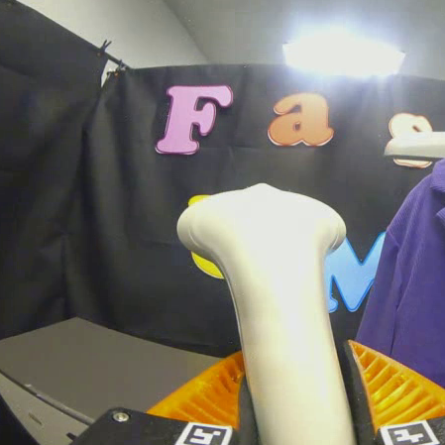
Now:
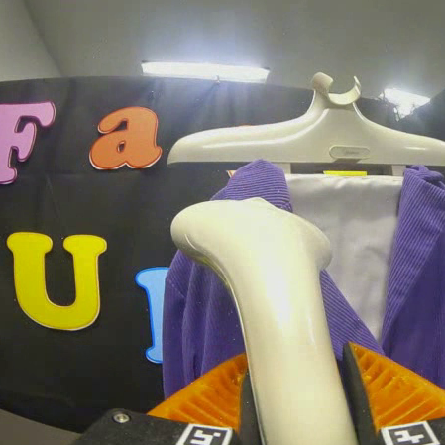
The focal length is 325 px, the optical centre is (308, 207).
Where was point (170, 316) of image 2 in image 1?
[385, 261]
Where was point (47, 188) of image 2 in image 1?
[229, 159]
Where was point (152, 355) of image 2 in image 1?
hidden
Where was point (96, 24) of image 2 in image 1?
[236, 8]
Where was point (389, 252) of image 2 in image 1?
out of view
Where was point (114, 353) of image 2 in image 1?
hidden
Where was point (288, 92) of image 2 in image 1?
[437, 84]
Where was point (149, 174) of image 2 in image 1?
[324, 151]
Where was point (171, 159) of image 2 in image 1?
[389, 151]
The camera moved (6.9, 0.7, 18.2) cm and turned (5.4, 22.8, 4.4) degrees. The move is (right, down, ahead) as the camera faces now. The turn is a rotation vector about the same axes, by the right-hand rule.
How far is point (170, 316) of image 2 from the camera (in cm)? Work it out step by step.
Match in image 1: (385, 261)
Lens distortion: too large to triangulate
Depth by eye ≈ 26.8 cm
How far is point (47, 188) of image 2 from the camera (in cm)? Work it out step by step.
Match in image 1: (229, 159)
Lens distortion: too large to triangulate
Depth by eye ≈ 68.5 cm
